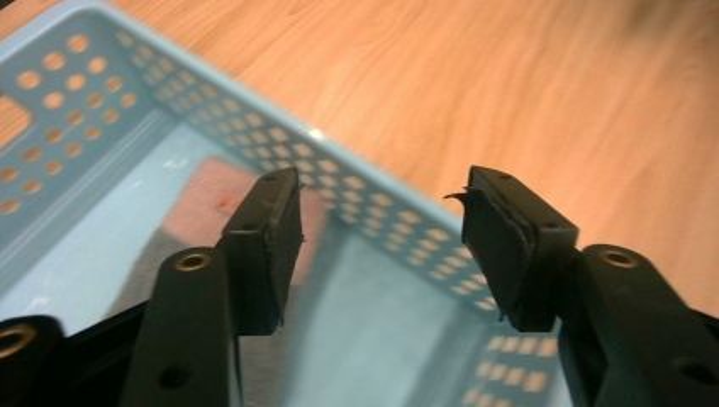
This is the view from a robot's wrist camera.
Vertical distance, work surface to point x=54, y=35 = 83 mm
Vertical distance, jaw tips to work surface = 130 mm
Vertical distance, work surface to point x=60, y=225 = 0 mm
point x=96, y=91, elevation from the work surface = 46 mm
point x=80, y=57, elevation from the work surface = 67 mm
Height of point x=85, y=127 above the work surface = 32 mm
